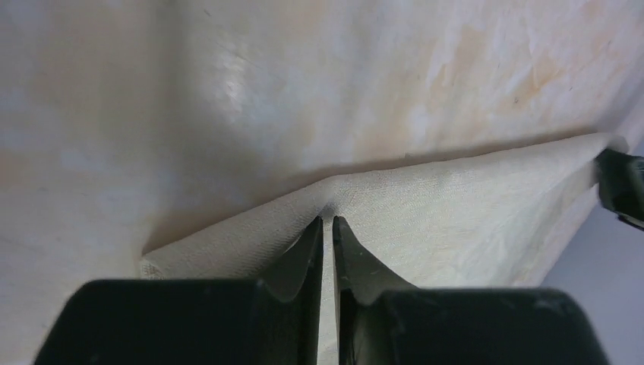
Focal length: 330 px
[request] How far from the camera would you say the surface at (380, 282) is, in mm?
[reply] 77 mm
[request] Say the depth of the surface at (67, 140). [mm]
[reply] 80 mm
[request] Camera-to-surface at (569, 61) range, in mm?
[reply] 231 mm
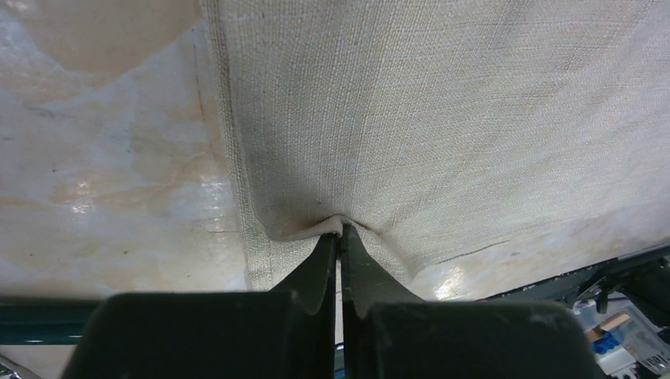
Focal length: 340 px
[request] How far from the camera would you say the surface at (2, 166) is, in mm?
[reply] 84 mm
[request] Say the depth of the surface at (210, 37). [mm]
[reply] 79 mm
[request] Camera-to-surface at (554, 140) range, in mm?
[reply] 164 mm
